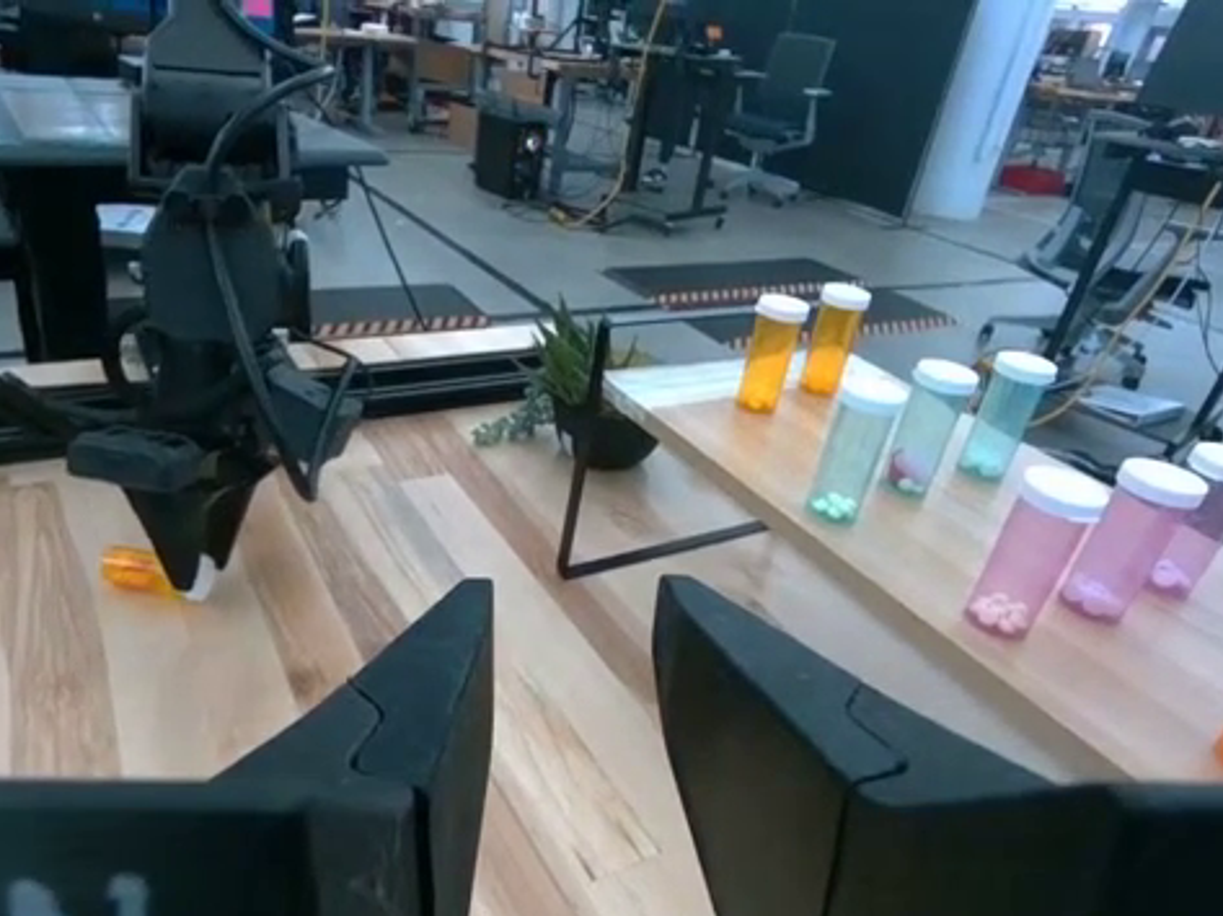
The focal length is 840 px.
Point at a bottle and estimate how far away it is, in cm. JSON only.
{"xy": [782, 311], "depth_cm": 44.7}
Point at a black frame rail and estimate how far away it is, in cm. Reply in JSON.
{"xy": [683, 544], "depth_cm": 61.9}
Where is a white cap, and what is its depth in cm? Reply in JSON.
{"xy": [1162, 482], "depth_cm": 29.9}
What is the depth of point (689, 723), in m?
0.089
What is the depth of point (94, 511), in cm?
58.0
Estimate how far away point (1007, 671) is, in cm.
29.7
